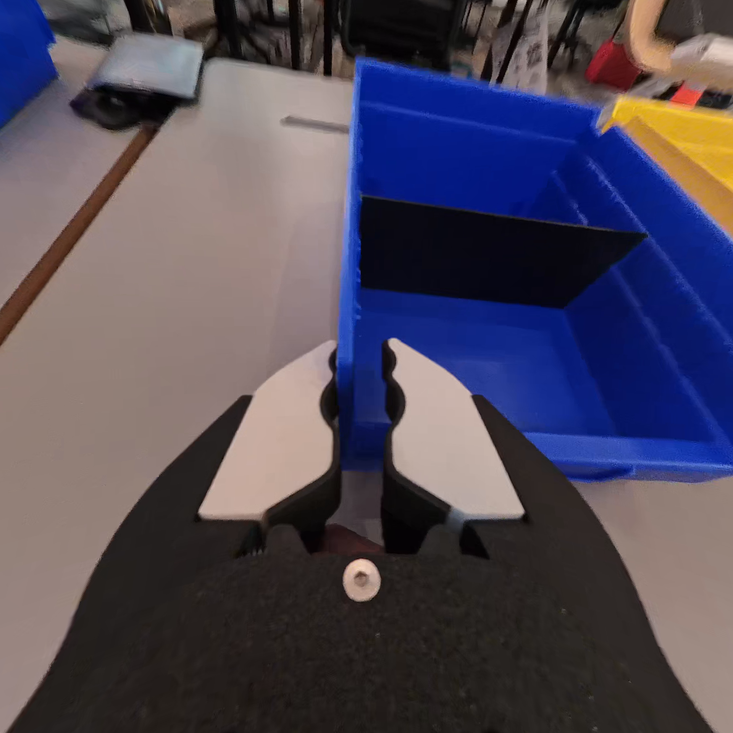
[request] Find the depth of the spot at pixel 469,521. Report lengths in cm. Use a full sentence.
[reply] The distance between the lens and the spot at pixel 469,521 is 6.2 centimeters.
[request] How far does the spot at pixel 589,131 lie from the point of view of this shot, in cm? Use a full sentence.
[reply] The range from the camera to the spot at pixel 589,131 is 26.0 centimeters.
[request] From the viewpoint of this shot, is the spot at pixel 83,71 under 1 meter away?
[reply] Yep
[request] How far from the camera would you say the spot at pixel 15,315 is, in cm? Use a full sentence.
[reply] Seen from the camera, the spot at pixel 15,315 lies at a depth of 21.0 centimeters.
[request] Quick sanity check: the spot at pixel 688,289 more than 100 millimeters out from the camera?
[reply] Yep
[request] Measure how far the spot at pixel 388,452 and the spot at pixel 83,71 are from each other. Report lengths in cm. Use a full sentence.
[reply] The spot at pixel 388,452 and the spot at pixel 83,71 sit about 66.0 centimeters from each other.
